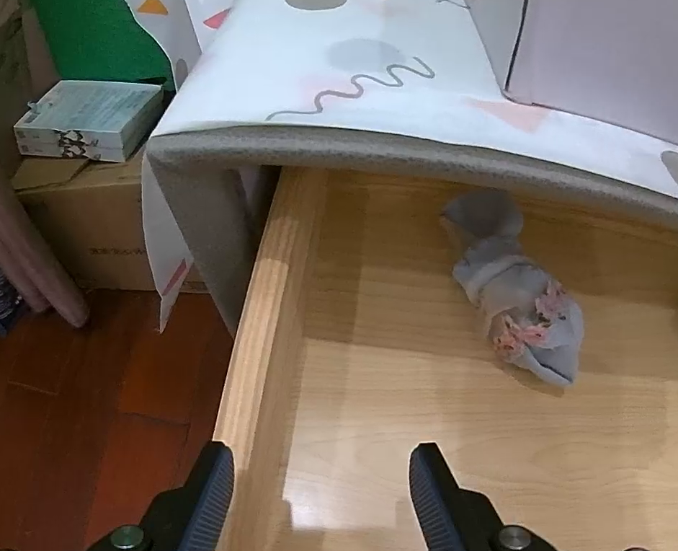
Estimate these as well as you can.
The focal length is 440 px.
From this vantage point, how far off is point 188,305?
~24.5 inches.
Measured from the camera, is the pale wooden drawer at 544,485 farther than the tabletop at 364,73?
Yes.
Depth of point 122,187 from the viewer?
~17.7 inches.
